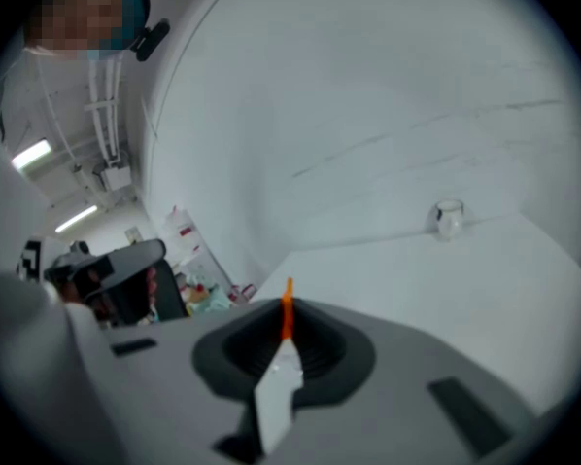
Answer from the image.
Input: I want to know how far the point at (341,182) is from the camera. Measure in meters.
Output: 0.435 meters
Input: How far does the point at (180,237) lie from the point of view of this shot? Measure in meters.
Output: 1.162 meters
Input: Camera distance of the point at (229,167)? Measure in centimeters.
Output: 65.2 centimeters
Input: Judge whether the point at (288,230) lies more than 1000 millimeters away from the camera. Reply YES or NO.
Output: NO
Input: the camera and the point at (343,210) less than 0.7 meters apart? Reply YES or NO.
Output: YES
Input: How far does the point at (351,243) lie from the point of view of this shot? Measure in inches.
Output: 20.3 inches
